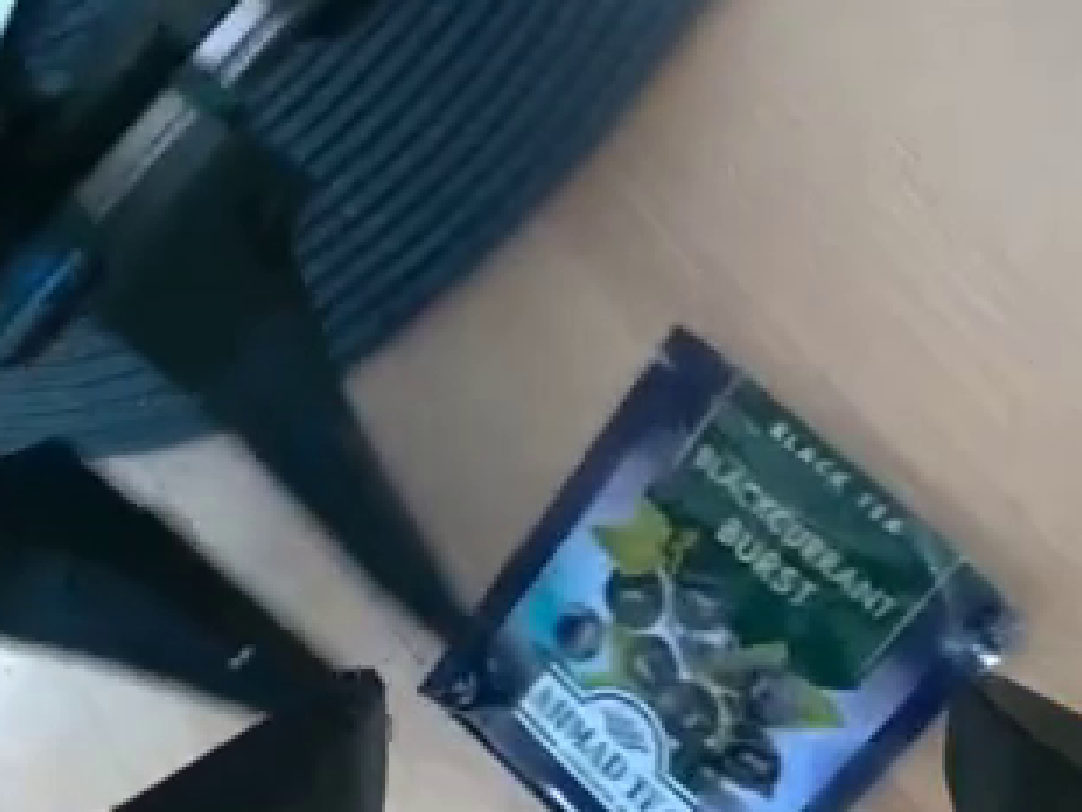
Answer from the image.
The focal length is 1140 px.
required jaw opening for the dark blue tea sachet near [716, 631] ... 0.069 m
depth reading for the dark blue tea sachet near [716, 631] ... 0.158 m
